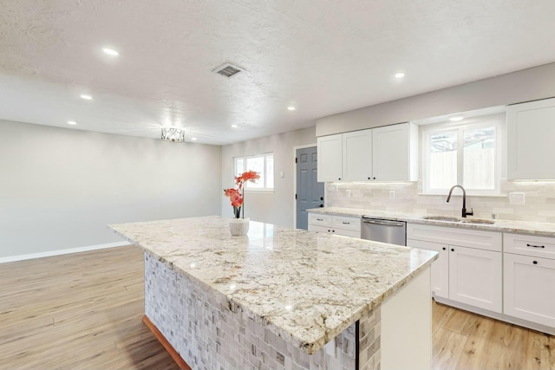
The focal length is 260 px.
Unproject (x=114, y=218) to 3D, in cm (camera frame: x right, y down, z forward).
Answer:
(-345, 72, 541)

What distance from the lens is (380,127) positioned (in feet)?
11.3

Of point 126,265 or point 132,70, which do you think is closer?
point 132,70

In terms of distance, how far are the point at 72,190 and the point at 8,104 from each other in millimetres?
1934

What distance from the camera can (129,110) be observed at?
3699mm

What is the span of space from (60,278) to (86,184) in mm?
2074

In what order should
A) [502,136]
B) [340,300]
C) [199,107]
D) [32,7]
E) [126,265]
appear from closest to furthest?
[340,300], [32,7], [502,136], [199,107], [126,265]

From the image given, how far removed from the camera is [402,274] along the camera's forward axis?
108 centimetres

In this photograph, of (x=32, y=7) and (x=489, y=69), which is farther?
(x=489, y=69)

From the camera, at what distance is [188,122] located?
14.5 ft

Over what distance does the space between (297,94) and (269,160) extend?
9.53 feet

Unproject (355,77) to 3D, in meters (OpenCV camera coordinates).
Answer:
(0.79, -1.09, 2.59)

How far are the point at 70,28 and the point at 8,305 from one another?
3112 millimetres

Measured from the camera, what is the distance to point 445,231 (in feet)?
8.77

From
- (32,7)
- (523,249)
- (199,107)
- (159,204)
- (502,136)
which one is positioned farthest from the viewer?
(159,204)

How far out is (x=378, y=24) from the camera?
68.9 inches

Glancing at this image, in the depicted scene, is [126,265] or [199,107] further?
[126,265]

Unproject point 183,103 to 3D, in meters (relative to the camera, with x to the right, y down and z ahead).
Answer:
(-1.26, -1.09, 3.41)

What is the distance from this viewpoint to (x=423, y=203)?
3.34 metres

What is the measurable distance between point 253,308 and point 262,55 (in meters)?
2.01

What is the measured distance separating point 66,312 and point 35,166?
326cm

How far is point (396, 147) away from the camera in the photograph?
3301 mm

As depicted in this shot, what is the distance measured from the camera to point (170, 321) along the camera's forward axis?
2.02 meters
